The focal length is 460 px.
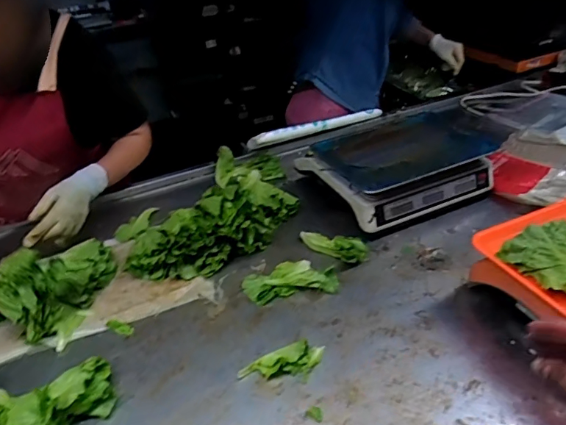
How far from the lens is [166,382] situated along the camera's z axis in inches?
26.17

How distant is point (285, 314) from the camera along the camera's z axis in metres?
0.75

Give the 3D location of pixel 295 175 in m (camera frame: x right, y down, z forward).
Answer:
(0.032, -0.092, 1.128)

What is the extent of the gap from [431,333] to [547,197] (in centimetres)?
49.4

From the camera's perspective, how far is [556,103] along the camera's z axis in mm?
1318

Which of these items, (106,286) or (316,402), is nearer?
(316,402)

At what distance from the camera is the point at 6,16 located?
807mm

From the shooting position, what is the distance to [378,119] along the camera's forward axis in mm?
1331

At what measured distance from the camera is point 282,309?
76.2 centimetres

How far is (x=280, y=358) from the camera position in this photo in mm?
657

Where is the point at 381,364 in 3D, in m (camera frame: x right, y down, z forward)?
(0.143, 0.219, 0.659)

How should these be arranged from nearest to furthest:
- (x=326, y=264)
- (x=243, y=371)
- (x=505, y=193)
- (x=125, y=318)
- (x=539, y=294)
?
1. (x=539, y=294)
2. (x=243, y=371)
3. (x=125, y=318)
4. (x=326, y=264)
5. (x=505, y=193)

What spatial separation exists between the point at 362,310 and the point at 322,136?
2.103ft

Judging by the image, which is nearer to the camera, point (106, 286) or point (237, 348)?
point (237, 348)

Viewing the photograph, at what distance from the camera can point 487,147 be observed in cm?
98.6

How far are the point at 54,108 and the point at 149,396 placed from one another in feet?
1.98

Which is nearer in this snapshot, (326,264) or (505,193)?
(326,264)

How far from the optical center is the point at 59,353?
728mm

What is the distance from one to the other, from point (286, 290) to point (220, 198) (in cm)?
20.0

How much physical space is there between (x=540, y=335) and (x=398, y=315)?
29.5 centimetres

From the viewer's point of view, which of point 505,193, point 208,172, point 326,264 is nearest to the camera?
point 326,264

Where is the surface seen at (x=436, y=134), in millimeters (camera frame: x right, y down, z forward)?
(338, -172, 1004)

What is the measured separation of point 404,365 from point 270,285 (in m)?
0.26
